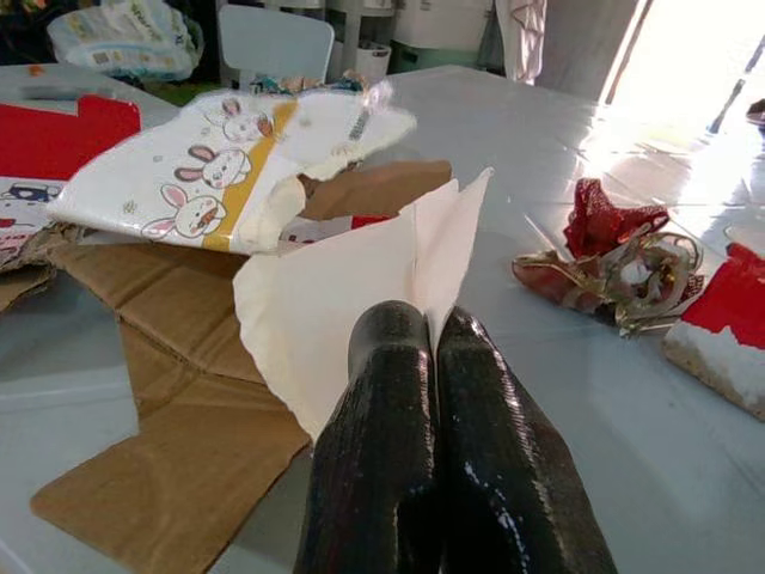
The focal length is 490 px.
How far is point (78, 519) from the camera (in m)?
0.10
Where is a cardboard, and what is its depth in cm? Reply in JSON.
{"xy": [163, 499], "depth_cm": 10.4}
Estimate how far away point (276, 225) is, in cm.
16.0
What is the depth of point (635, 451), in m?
0.15
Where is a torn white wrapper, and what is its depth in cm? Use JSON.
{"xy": [301, 298], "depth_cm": 13.4}
